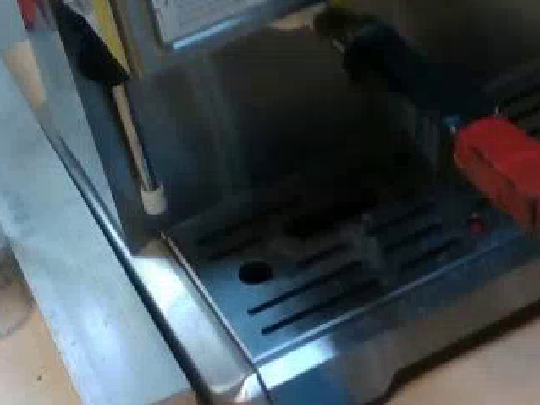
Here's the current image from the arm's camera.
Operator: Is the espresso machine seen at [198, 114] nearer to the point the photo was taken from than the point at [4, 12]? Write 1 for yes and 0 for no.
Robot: 1
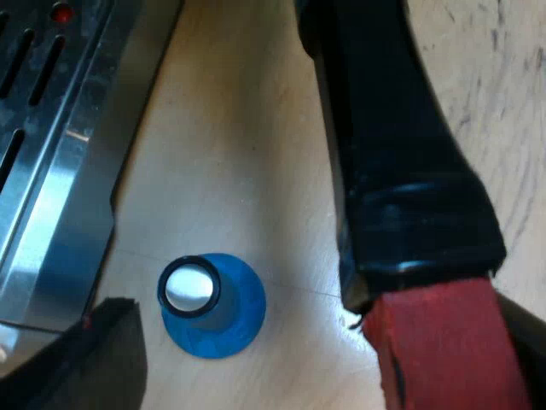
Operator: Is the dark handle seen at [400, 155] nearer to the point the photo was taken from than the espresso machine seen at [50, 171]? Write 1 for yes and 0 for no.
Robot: 1
